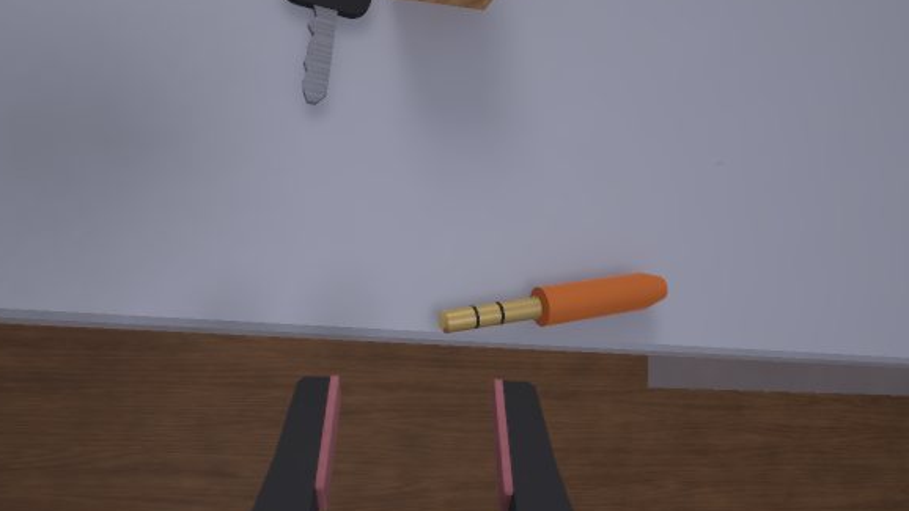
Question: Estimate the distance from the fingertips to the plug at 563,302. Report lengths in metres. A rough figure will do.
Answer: 0.10 metres

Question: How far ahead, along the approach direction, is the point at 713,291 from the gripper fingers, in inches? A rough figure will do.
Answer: 4 inches

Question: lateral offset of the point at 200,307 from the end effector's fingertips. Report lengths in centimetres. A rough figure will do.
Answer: left 6 centimetres

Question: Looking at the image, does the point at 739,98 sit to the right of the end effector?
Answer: yes

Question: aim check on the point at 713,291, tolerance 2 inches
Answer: no

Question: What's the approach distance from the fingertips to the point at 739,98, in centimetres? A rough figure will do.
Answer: 15 centimetres

